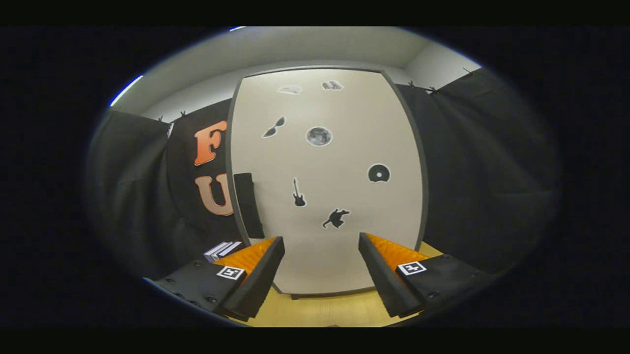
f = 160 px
Comparing pixel (371, 253) and pixel (431, 258), the smaller distance from the camera belongs to pixel (431, 258).
Comparing pixel (411, 273) and pixel (255, 267), the smaller distance from the camera belongs to pixel (411, 273).
The camera sees pixel (380, 271) at a depth of 8.0 cm.
The camera is separated from pixel (244, 278) by 6.6 cm.
In camera coordinates, pixel (236, 263) has a depth of 8.3 cm.
